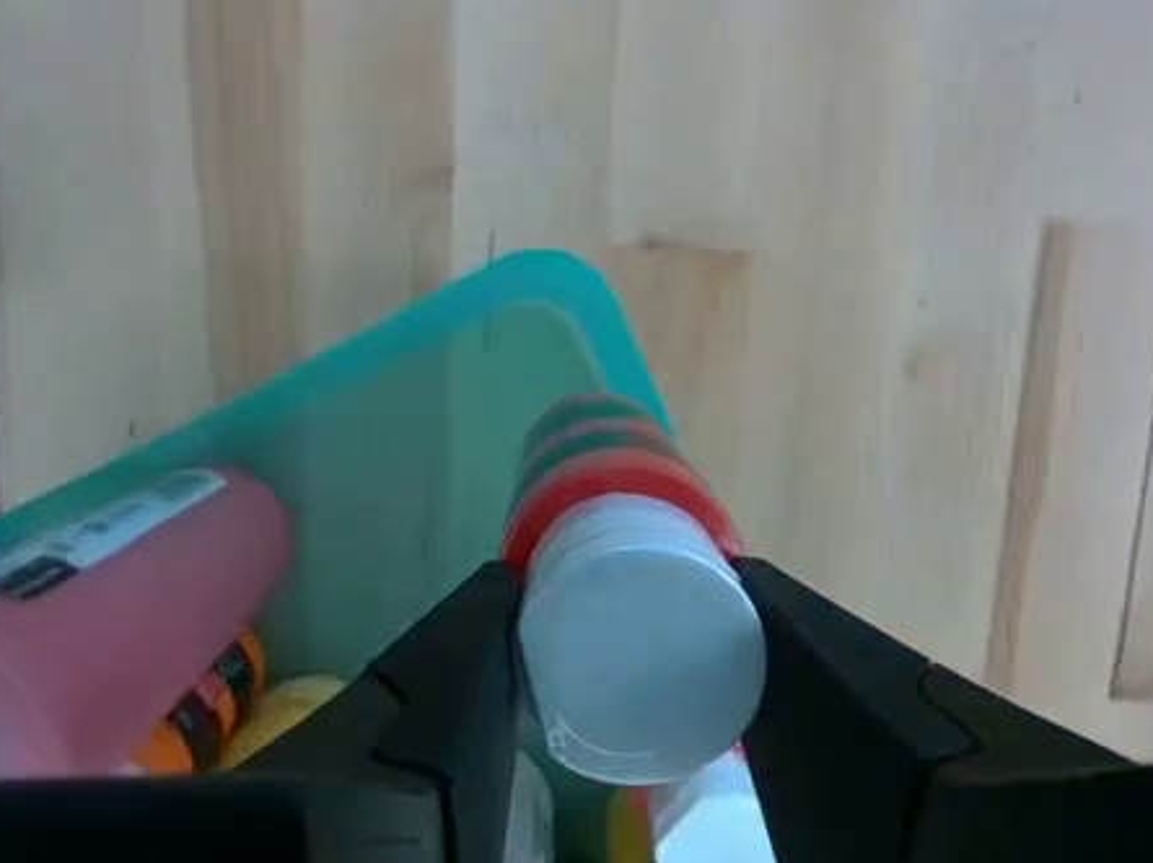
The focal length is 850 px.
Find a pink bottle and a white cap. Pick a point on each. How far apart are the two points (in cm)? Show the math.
Pink bottle: pixel (37, 656), depth ~ 13.2 cm
White cap: pixel (643, 644), depth ~ 8.8 cm
Offset across the image ~ 9.2 cm
Depth offset = 13.2 - 8.8 = 4.4 cm
Total distance = sqrt(offset across the image**2 + depth offset**2) = sqrt(9.2**2 + 4.4**2) = 10.2 cm
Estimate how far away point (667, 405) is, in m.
0.261
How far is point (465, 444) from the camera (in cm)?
26.2
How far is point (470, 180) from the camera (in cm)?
24.8
